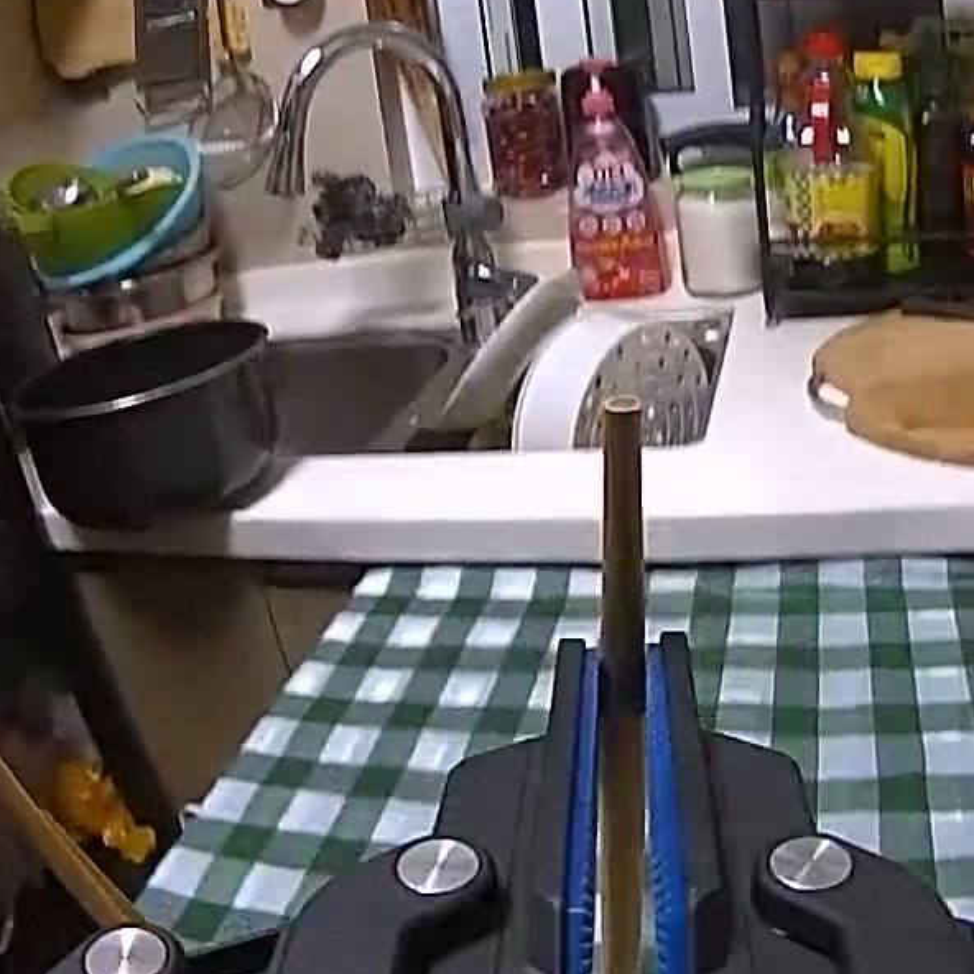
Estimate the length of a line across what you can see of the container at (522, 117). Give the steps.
Physical size: about 15.7 cm
Edge pixels: (517, 72), (533, 198)
Apparent size = sqrt((533 - 517)^2 + (198 - 72)^2) = 127 px
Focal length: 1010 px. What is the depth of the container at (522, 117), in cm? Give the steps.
Distance = focal length * physical size / apparent size = 1010 * 15.7 / 127 = 124.9 cm
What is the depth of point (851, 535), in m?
0.669
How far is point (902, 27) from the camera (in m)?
1.019
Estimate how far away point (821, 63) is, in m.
0.961
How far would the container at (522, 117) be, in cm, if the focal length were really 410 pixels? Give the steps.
Distance = focal length * physical size / apparent size = 410 * 15.7 / 127 = 50.7 cm
